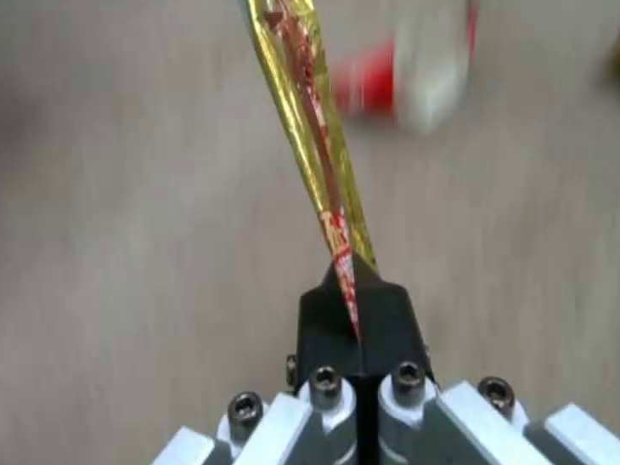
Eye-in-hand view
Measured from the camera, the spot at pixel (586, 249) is 30 cm away.
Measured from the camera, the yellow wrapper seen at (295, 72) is 11 cm away.
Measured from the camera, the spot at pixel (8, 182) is 36 cm away.
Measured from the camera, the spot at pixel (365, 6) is 51 cm away.
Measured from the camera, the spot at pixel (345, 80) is 40 cm away.
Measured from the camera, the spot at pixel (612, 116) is 39 cm away.
